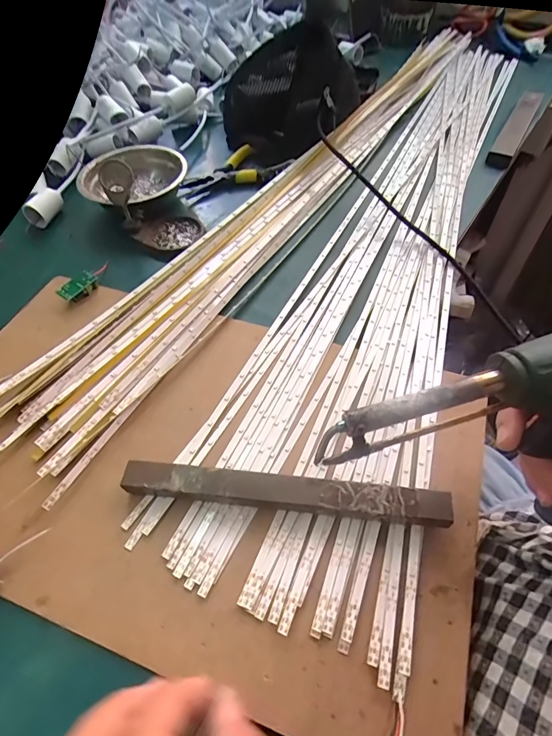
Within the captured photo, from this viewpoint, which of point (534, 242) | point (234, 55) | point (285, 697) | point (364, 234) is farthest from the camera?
point (534, 242)

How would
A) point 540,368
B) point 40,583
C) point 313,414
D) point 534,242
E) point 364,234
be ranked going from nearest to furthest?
1. point 540,368
2. point 40,583
3. point 313,414
4. point 364,234
5. point 534,242

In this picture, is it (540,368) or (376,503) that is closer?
(540,368)

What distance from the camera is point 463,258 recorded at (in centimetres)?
84.5

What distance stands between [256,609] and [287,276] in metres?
0.30

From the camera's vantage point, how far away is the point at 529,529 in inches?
12.23

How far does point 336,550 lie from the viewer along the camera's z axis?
0.865 feet

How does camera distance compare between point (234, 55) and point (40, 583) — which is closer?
point (40, 583)

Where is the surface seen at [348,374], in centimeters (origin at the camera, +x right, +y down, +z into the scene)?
(6.1, 0.6, 34.6)

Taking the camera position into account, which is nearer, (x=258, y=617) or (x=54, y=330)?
(x=258, y=617)

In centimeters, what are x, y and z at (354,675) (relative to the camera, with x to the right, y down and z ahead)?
(4.3, 17.0, 22.6)

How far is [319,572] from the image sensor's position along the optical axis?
0.26 metres

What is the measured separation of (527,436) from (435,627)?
0.12 metres

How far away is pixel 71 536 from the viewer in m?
0.27

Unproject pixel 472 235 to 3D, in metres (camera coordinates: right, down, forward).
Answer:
(0.422, -0.285, 0.882)

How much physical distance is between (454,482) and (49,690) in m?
0.28

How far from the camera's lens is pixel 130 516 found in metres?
0.28

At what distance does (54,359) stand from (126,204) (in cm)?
19.0

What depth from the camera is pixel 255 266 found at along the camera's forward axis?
42.6 centimetres

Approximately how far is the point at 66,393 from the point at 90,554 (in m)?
0.13

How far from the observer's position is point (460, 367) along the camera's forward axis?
3.587 ft

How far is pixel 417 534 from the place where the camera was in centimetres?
26.6

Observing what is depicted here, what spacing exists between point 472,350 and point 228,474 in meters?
1.04
